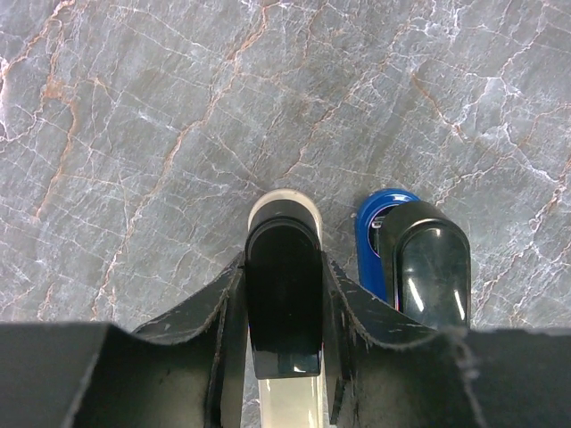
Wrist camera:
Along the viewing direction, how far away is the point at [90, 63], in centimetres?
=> 18
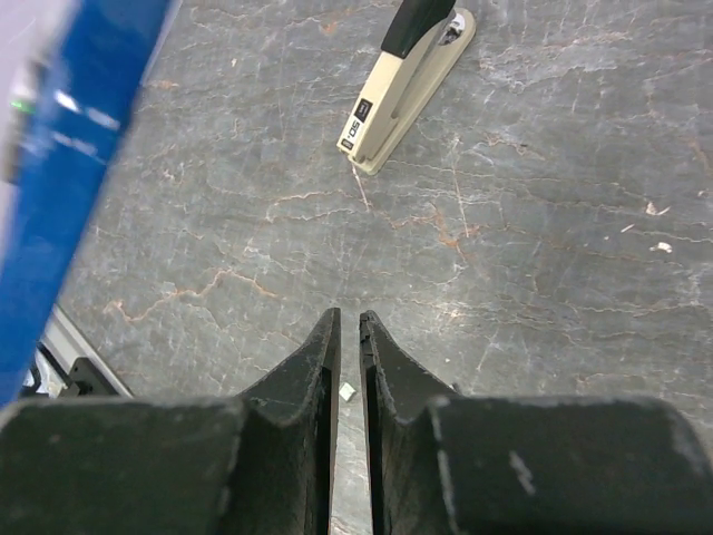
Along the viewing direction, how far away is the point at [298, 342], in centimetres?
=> 38
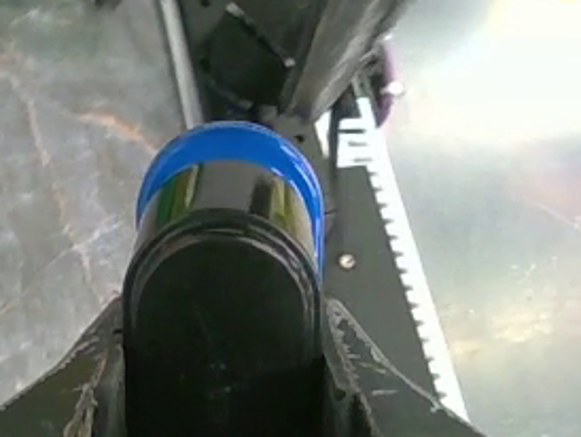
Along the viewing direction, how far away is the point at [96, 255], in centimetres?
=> 44
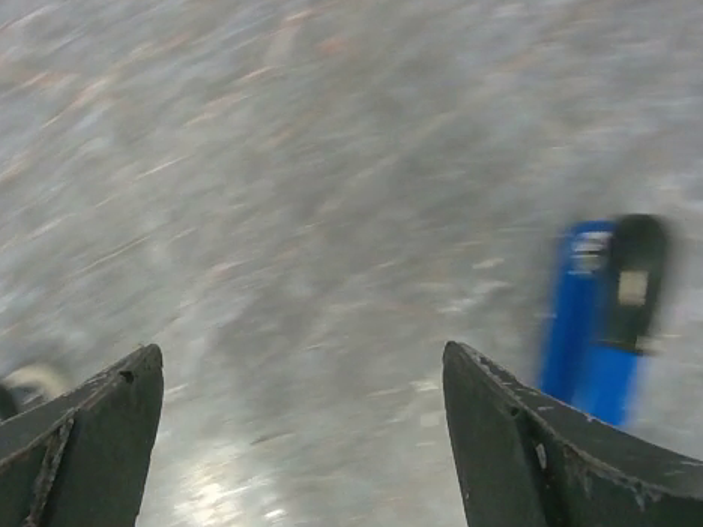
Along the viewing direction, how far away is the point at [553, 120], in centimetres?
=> 35
